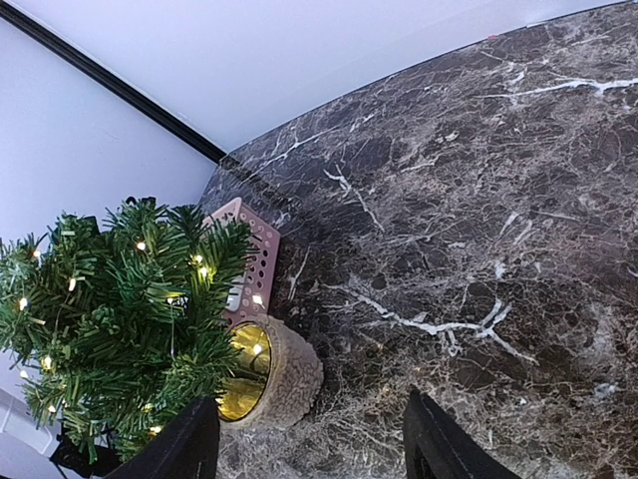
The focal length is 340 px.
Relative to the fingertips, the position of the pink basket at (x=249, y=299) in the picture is higher.
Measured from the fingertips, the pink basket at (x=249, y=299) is 11.8 in away.
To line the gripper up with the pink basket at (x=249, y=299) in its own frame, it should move 2.8 in to the left and 5.5 in down.
